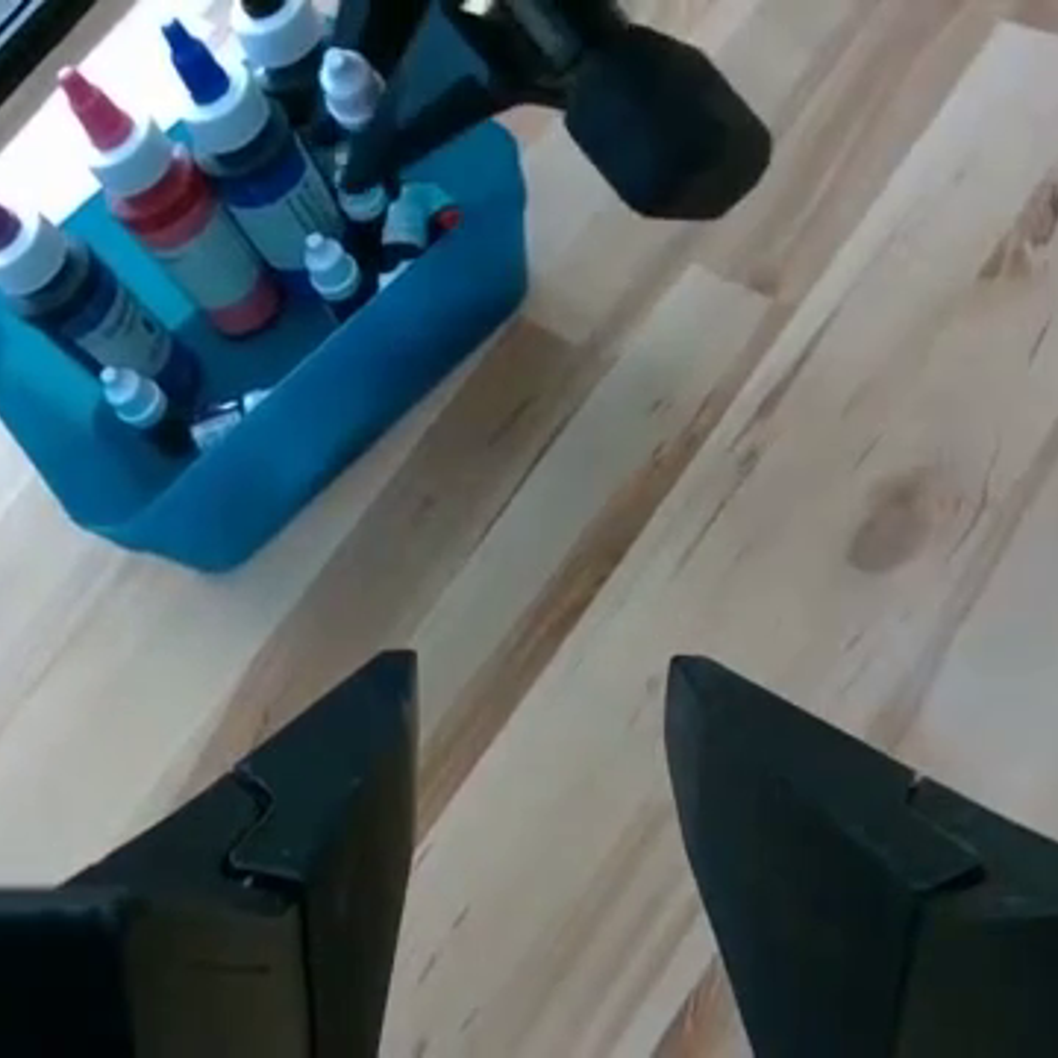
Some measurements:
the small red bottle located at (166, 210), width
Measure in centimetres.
3

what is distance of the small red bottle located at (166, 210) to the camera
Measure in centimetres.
32

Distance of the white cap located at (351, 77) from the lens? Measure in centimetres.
28

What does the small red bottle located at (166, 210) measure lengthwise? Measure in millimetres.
112

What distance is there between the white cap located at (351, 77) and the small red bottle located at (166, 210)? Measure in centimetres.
8

